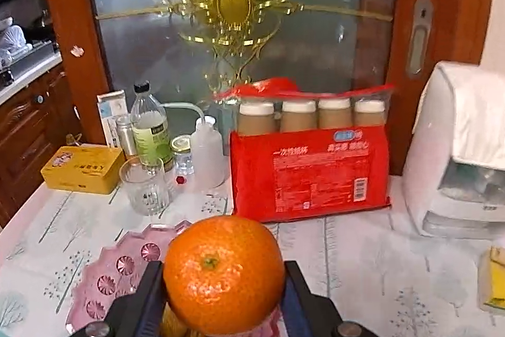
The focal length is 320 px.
A mislabeled point sits on the red package at column 312, row 173 although it was supposed to mark the small orange at column 222, row 269. Is the mistake an offset to the right or left?
right
If a line-scan sensor read this frame column by column starting from the right edge, which would it capture first, the red package at column 312, row 173 or the small orange at column 222, row 269?
the red package
If the red package at column 312, row 173 were used as a stand-in for the size of the small orange at column 222, row 269, would that overestimate or underestimate the size of the small orange at column 222, row 269?
overestimate
Moving sideways, through which edge could the yellow box at column 89, row 168 leave the frame after the shorter trip: left or right?
left
Does the red package at column 312, row 173 miss out on being the more distant of it and the small orange at column 222, row 269 from the lens?
no
